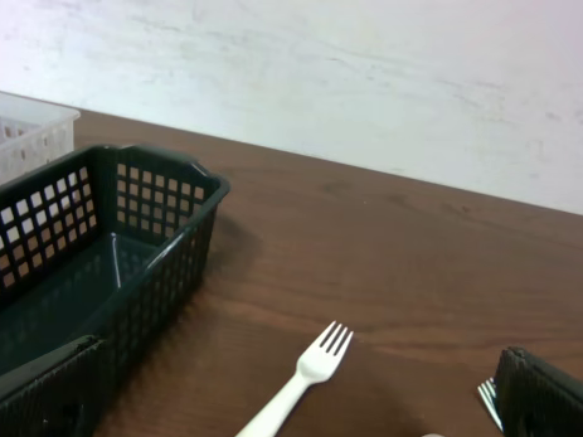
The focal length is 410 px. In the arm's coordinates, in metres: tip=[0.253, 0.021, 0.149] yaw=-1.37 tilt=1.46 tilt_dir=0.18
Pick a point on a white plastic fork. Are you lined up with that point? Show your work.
White plastic fork: at (319, 360)
Going straight down, the gripper lands: below the picture
Gap right in the picture ~ 0.033 m
Gap up in the picture ~ 0.141 m
Picture right, in the arm's axes = (cos(yaw), sin(yaw)) = (cos(-1.37), sin(-1.37)) = (0.199, -0.980)
Picture up, in the arm's axes = (-sin(yaw), cos(yaw)) = (0.980, 0.199)
Move = gap right * picture right + gap up * picture up = 0.033 * (0.199, -0.980) + 0.141 * (0.980, 0.199) = (0.145, -0.004) m
Goal = tip + move = (0.253, 0.021) + (0.145, -0.004) = (0.398, 0.017) m
Distance to move = sqrt(0.145**2 + (-0.004)**2) = 0.145 m
Lined up (within 0.02 m)? 0.145 >= 0.02, so no
